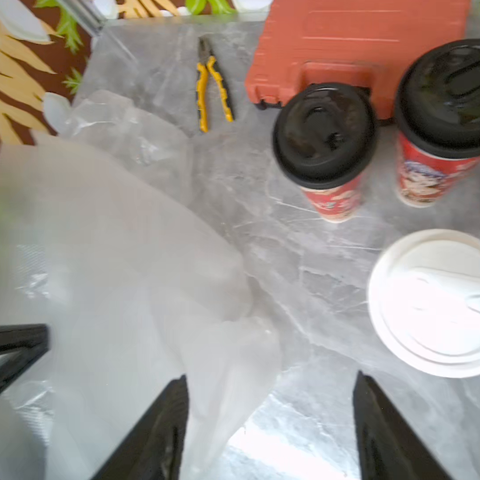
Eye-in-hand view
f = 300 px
Suppose a half-photo thumbnail must include the white lid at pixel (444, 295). Which half, left or right, should it show?
right

Does hugging the right side of the frame give less or more clearance from the white lid than hugging the left side?
less

